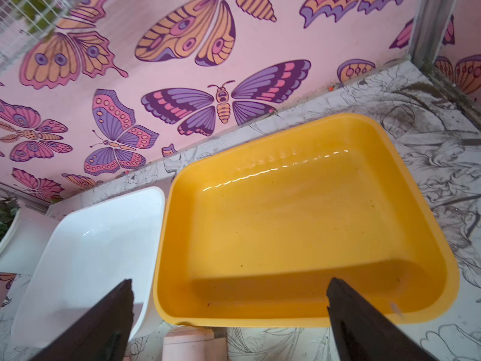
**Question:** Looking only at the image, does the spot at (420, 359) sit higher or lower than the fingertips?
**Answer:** lower

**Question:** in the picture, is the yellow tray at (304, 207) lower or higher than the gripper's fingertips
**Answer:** higher

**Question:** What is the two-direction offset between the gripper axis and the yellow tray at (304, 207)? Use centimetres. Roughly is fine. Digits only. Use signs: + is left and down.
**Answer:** (-12, 10)

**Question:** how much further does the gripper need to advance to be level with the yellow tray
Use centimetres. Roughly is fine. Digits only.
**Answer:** 22

